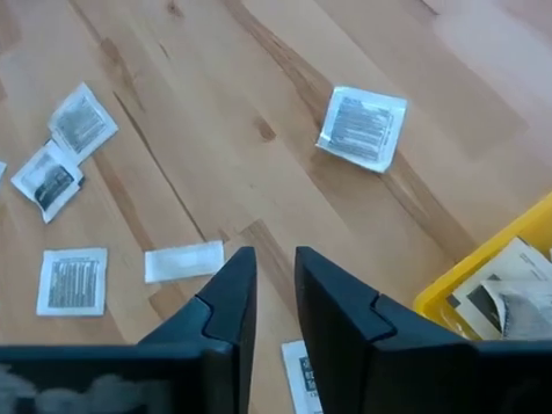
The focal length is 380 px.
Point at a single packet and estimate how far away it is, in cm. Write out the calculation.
Pixel: (362, 128)
Edges: (325, 116), (398, 138)
Apparent span = √((398 - 325)² + (138 - 116)²) = 76 px
True span ≈ 5.2 cm
Distance from the camera = focal length · true span / apparent span = 380 · 5.2 / 76 = 26.0 cm
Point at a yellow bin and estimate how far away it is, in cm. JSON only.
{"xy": [551, 258], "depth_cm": 21.0}
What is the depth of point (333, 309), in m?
0.076
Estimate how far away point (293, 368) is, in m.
0.239
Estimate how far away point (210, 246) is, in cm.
27.0
